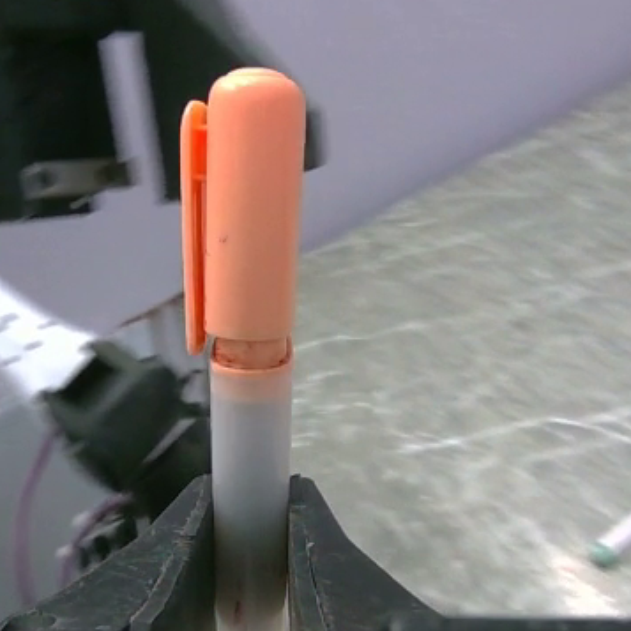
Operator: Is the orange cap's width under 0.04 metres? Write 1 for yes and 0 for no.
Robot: 1
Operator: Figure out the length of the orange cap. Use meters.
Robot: 0.040 metres
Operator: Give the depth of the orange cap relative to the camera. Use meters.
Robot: 0.103 metres
